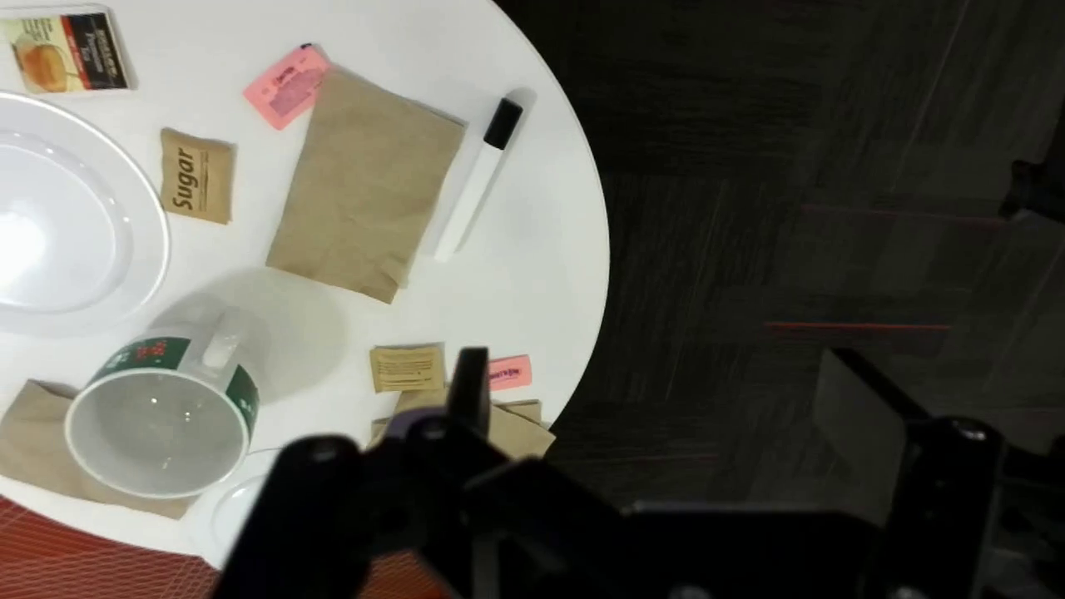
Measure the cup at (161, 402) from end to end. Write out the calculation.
Actual size ≈ 13.1 cm
Endpoints: (144, 333), (186, 495)
Size in pixels = sqrt((186 - 144)^2 + (495 - 333)^2) = 167 px
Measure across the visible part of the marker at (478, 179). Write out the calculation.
Actual size ≈ 14.3 cm
Endpoints: (442, 261), (513, 102)
Size in pixels = sqrt((513 - 442)^2 + (261 - 102)^2) = 174 px
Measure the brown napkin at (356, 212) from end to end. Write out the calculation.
Actual size ≈ 16.2 cm
Endpoints: (333, 284), (396, 96)
Size in pixels = sqrt((396 - 333)^2 + (284 - 96)^2) = 198 px
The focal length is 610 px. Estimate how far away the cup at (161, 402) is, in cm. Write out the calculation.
Depth = focal length * actual size / size in pixels = 610 * 13.1 / 167 = 47.9 cm
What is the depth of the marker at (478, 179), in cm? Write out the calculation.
Depth = focal length * actual size / size in pixels = 610 * 14.3 / 174 = 50.1 cm
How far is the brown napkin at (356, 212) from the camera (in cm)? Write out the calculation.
Depth = focal length * actual size / size in pixels = 610 * 16.2 / 198 = 49.9 cm
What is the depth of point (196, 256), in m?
0.483
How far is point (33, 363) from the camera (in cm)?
50.0
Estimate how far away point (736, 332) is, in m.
1.503
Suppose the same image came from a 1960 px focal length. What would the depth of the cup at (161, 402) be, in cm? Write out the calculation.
Depth = focal length * actual size / size in pixels = 1960 * 13.1 / 167 = 153.7 cm
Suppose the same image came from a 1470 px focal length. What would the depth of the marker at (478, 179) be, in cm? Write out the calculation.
Depth = focal length * actual size / size in pixels = 1470 * 14.3 / 174 = 120.8 cm
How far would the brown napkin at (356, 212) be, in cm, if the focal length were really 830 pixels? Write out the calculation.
Depth = focal length * actual size / size in pixels = 830 * 16.2 / 198 = 67.9 cm
